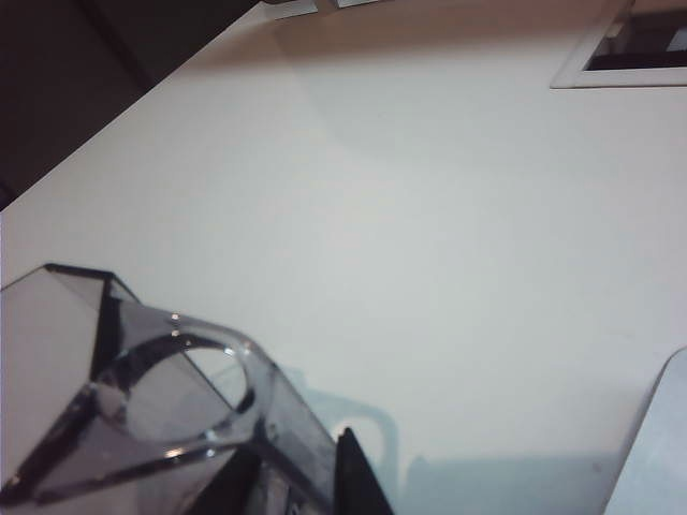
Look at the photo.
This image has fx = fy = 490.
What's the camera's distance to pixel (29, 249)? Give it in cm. 42.6 centimeters.
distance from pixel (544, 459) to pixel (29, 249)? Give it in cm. 44.2 centimeters.
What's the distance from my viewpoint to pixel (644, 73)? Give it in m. 0.246 meters.
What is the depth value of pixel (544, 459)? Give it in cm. 14.6 centimeters.
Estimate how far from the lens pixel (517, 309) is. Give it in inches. 7.2 inches.
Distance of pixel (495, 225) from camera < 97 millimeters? No.
